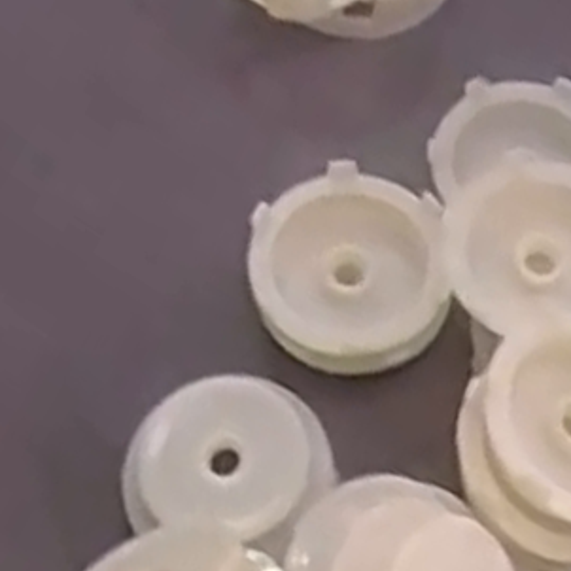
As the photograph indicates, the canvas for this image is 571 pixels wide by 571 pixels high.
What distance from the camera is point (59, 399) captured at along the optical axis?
0.404 meters

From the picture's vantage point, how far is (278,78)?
0.444 m

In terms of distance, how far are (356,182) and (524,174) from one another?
0.157 feet

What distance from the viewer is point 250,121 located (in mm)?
439

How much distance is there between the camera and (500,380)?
0.333 metres

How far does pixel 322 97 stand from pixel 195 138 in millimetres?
42

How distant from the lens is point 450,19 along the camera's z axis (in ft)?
1.463

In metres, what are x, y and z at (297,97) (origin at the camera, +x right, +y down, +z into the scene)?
(0.004, -0.060, 0.440)

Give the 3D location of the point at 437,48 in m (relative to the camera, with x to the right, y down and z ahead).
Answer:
(0.049, -0.076, 0.441)

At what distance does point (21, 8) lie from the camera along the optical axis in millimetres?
470

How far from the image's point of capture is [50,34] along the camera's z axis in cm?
46.5

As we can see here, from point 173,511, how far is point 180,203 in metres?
0.107

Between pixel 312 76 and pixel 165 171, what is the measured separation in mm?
56

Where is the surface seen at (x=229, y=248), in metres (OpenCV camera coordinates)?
(-0.016, -0.011, 0.419)

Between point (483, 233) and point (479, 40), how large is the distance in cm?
8.0

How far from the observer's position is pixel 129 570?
0.345 meters

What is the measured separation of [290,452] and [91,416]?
61 millimetres

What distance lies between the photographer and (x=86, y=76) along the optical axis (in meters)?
0.458
